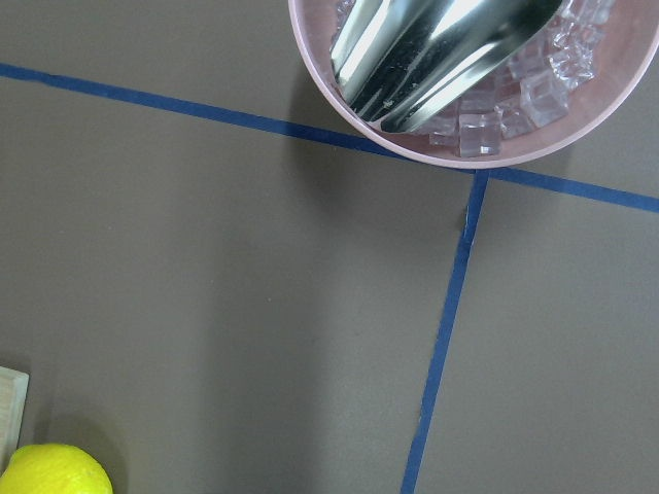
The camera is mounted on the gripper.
Prompt: From the camera, how far is pixel (24,313) (meters)? Use a full sentence.
Response: The camera is separated from pixel (24,313) by 0.378 m.

Prompt: How far apart are pixel (192,174) and pixel (175,128) in real space, point to point (meters)? Use a full sentence.
Response: The actual distance between pixel (192,174) and pixel (175,128) is close to 0.037 m.

Prompt: How far does pixel (186,383) sit from pixel (157,422) (meters)? Use a full sentence.
Response: The 3D distance between pixel (157,422) and pixel (186,383) comes to 0.040 m.

